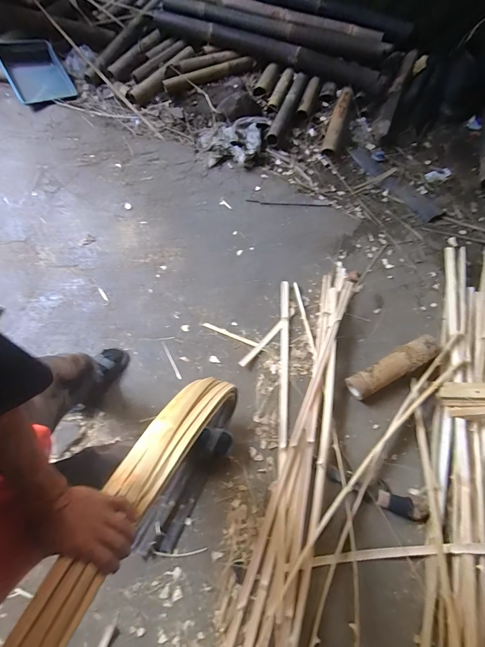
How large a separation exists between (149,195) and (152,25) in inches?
40.78

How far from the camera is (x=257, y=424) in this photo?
1.00 metres

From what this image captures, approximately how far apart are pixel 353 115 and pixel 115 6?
4.543 ft

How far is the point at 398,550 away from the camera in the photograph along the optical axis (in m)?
0.86

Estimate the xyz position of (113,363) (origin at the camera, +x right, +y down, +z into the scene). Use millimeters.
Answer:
(-448, 138, 1041)

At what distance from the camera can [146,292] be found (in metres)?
1.16

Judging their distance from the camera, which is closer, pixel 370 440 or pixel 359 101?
pixel 370 440

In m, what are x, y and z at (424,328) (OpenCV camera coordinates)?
(0.663, 0.017, 1.093)

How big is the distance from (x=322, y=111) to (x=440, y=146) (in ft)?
1.90

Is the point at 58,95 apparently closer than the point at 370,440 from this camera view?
No

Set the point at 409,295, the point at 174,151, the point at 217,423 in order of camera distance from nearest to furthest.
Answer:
the point at 217,423
the point at 409,295
the point at 174,151

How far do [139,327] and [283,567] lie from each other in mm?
885

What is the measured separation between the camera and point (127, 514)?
0.43 meters

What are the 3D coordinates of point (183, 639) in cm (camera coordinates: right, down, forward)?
(-16.1, 85.6, 81.6)

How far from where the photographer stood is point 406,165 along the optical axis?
1.38 metres

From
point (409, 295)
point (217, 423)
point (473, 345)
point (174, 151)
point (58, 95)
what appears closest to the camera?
point (217, 423)

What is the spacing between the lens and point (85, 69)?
1490 mm

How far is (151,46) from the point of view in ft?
5.20

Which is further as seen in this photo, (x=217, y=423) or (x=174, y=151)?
(x=174, y=151)

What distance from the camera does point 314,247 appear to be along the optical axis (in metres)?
1.22

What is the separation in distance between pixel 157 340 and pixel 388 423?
842 millimetres

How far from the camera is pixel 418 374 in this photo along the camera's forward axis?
1.03m

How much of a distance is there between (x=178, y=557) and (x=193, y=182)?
1396mm
